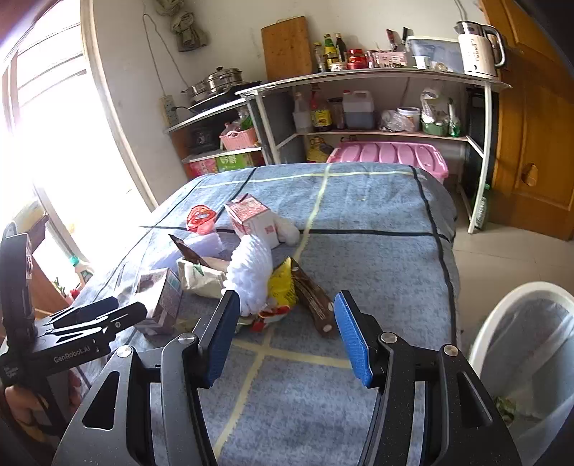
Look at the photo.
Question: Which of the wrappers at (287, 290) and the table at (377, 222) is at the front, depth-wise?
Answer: the wrappers

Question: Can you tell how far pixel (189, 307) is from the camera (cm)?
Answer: about 22.7 centimetres

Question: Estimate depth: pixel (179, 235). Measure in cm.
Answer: about 35.3 centimetres

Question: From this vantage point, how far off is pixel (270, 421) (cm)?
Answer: about 12.0 centimetres

